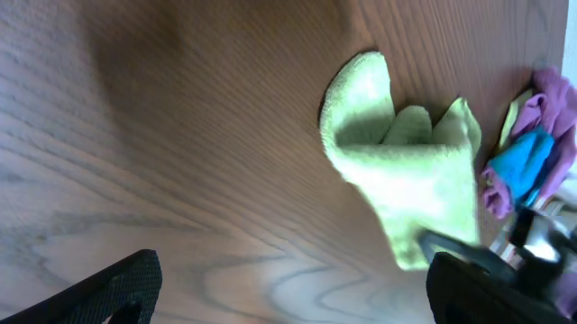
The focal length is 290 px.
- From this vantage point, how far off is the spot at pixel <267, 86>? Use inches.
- 7.8 in
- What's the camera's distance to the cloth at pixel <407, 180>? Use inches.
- 9.9 in
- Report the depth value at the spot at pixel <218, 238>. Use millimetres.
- 231 mm
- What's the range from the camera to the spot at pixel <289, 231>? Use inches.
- 11.0 in
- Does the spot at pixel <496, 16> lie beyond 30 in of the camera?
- no
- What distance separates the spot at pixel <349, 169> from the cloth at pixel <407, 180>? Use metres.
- 0.050 m
